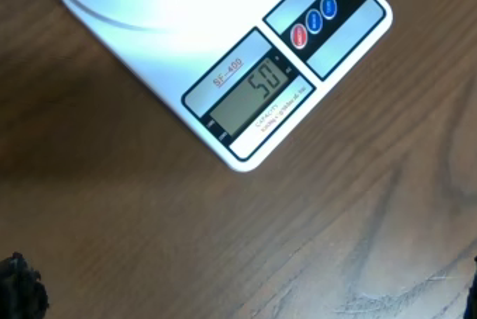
Tell me whether the jaws would still fall short of the scale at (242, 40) once pushed 14 centimeters along their axis. yep
